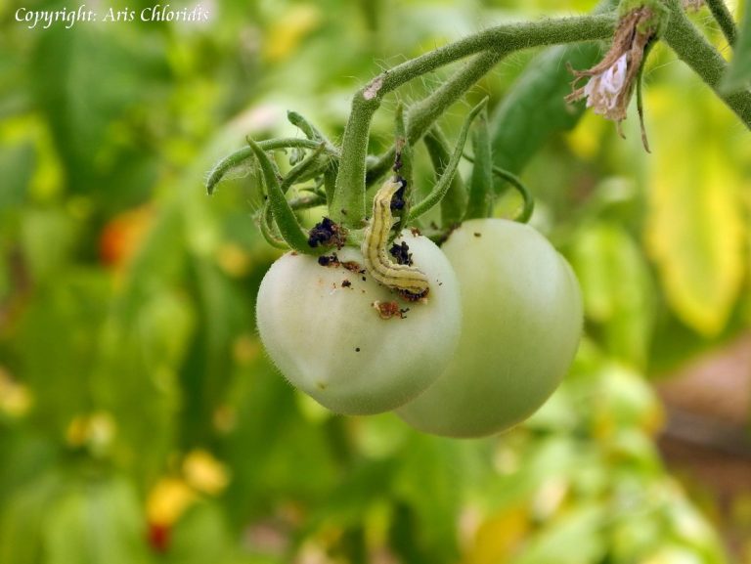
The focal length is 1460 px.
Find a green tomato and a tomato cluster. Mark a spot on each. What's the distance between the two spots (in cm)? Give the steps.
Green tomato: pixel (503, 330), depth: about 33.1 cm
Tomato cluster: pixel (430, 336), depth: about 29.5 cm
Gap across the image: about 1.8 cm
Depth gap = 33.1 - 29.5 = 3.6 cm
Distance = sqrt(gap across the image^2 + depth gap^2) = sqrt(1.8^2 + 3.6^2) = 4.0 cm
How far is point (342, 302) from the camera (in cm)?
29.1
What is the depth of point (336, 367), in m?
0.292
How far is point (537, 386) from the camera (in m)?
0.334
